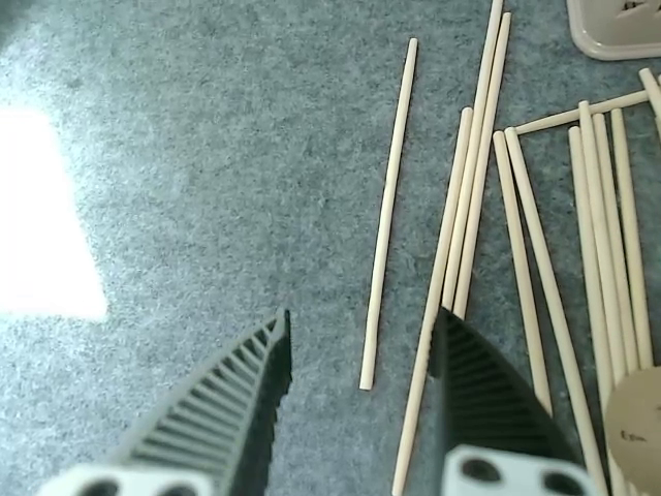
How far is the lone chopstick located at (x=386, y=206) from me, looking through this camera?
Answer: 24.1 centimetres
How far is point (x=60, y=389) from me, looking through this camera?
Answer: 24.7 centimetres
How far is point (x=101, y=337) from me, looking through this camera?
Answer: 25.2 centimetres
How far is point (x=415, y=94) from me, looking through this camera?
Answer: 25.9 centimetres
How far is point (x=249, y=370) from me, looking through this camera?
Answer: 10.6 centimetres
How far is point (x=355, y=182) from me, looking through this camera?
Answer: 25.1 centimetres
From the camera, how far is point (x=198, y=20)?
Answer: 29.8 centimetres
What's the depth of point (x=601, y=208) in this frame?
Answer: 22.2 centimetres
